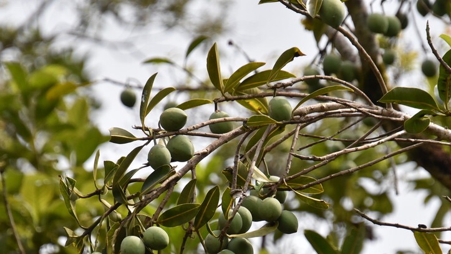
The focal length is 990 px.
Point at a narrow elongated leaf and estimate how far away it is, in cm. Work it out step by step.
Position in the image: (411, 98)
Opposite edges: (384, 95), (436, 102)
Apparent size = sqrt((436 - 384)^2 + (102 - 95)^2) = 52 px
Actual size: about 5.1 cm
Depth = focal length * actual size / apparent size = 990 * 5.1 / 52 = 97.1 cm
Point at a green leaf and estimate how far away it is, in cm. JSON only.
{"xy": [446, 77], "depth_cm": 99.9}
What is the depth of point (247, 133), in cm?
96.2
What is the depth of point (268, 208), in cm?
91.3
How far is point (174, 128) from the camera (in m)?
0.92
